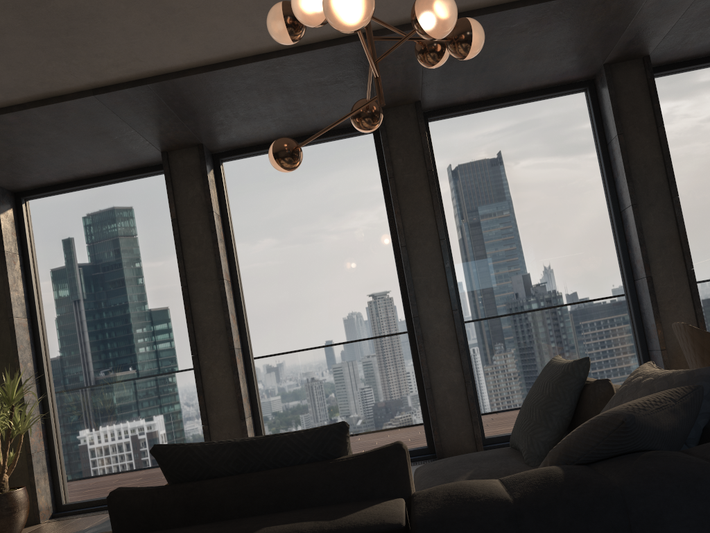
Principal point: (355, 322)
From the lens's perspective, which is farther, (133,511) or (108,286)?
(108,286)

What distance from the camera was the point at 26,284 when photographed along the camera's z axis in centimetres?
566

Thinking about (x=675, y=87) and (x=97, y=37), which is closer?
(x=97, y=37)

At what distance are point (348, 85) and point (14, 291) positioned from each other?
3.44 meters

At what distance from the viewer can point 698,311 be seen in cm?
492

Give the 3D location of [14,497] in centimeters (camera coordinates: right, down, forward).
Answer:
(-262, 134, 470)

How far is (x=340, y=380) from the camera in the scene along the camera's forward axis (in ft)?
17.8

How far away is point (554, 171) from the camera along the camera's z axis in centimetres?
536

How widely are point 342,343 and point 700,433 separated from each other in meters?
3.85

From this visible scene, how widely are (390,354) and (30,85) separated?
335 cm

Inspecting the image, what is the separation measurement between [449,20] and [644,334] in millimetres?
3671

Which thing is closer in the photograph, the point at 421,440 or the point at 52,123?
the point at 52,123

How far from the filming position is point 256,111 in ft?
16.0

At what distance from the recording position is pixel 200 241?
5312mm

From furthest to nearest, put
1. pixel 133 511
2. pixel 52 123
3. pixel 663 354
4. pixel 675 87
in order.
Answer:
pixel 675 87 > pixel 663 354 > pixel 52 123 > pixel 133 511

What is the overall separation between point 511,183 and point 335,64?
6.36 ft

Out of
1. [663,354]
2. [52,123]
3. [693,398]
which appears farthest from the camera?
[663,354]

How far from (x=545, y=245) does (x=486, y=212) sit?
584 millimetres

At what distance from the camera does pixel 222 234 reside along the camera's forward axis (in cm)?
546

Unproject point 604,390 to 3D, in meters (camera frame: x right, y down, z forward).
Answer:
(0.96, 0.26, 2.35)

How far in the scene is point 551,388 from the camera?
255cm

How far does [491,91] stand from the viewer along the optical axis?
17.2 feet

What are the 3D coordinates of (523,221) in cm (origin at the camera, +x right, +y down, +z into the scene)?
(147, -88, 536)
